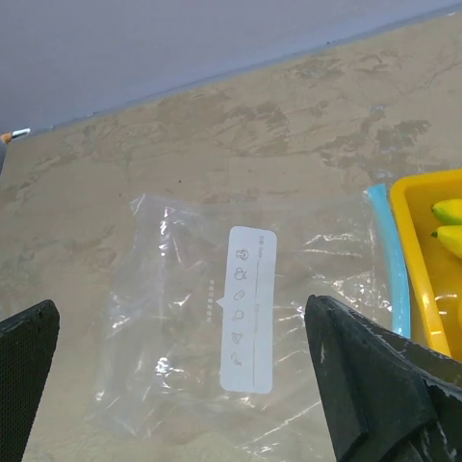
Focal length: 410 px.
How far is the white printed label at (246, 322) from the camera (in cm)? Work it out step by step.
Real size ≈ 12.5 cm
Opposite edges: (244, 392), (249, 227)
Size in the image = √((249 - 244)² + (392 - 227)²) = 165 px
Distance = focal length · real size / size in the image = 410 · 12.5 / 165 = 31.1 cm
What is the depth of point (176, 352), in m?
0.415
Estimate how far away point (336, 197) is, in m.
0.456
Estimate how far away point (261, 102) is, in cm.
56.8
